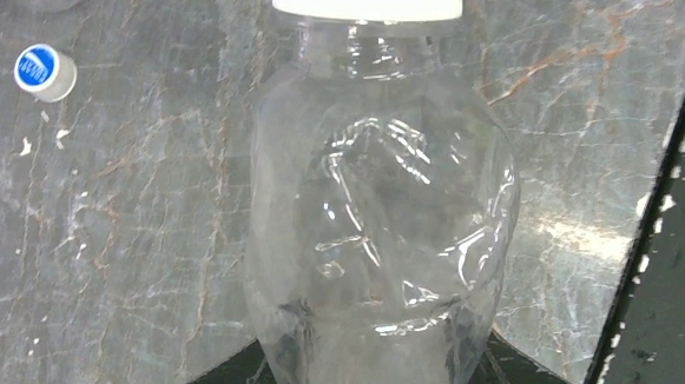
(1) With zero at the image's left edge, would a horizontal ruler reading at the cap near <45, 72> exceed one at the bottle near <386, 186>?
Solution: No.
(2) If the bottle near <386, 186> rolls and bumps the cap near <45, 72>, does the cap near <45, 72> get pushed left or right as the camera sees it?
Solution: Left.
(3) Dragging both straight at the camera, does the bottle near <386, 186> reach it after the cap near <45, 72>?
Solution: No.
